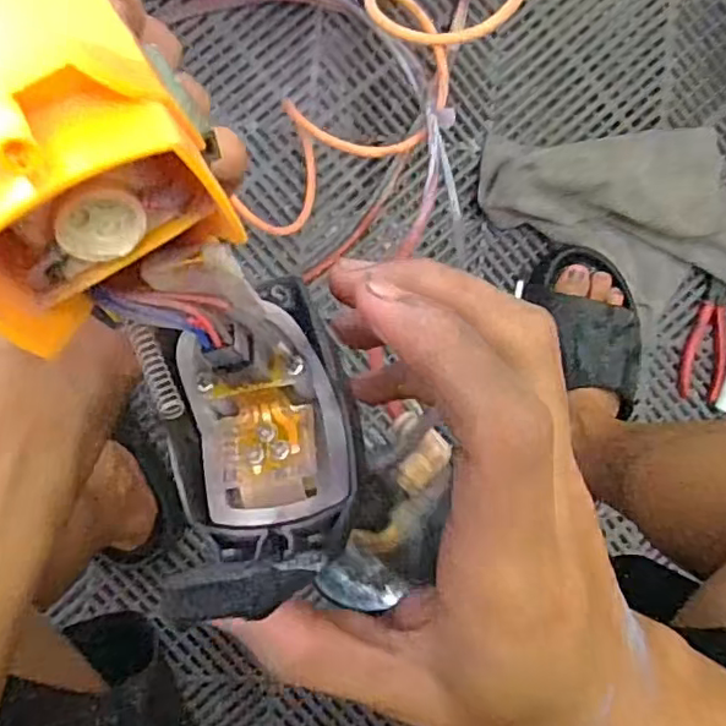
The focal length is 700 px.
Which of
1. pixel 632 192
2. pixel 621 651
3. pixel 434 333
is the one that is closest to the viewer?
pixel 434 333

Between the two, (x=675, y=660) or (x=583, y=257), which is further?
(x=583, y=257)

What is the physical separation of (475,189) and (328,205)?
0.16 metres

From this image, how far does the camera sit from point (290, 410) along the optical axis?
171mm

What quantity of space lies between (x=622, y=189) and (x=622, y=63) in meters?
0.16

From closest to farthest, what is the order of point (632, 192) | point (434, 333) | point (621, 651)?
point (434, 333) < point (621, 651) < point (632, 192)

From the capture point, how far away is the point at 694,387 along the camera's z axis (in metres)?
0.79

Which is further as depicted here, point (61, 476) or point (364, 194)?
point (364, 194)

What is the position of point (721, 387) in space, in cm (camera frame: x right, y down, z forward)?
(40.7, 2.7, 78.4)

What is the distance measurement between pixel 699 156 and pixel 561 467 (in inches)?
27.73

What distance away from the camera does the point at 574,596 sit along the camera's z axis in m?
0.17

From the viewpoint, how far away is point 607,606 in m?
0.19

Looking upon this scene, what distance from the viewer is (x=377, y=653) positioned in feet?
0.60

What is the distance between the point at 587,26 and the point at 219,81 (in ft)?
1.34

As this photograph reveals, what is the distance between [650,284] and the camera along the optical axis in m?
0.78

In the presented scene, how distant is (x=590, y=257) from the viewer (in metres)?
0.75

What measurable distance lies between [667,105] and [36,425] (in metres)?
0.78

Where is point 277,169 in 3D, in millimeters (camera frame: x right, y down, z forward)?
(-90, -207, 742)

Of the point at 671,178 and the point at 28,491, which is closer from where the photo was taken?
the point at 28,491

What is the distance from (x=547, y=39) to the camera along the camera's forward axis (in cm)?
75.7

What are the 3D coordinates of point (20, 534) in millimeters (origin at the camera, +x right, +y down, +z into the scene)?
(-98, 49, 208)

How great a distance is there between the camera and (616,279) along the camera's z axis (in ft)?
2.45

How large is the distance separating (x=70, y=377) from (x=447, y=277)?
0.363ft
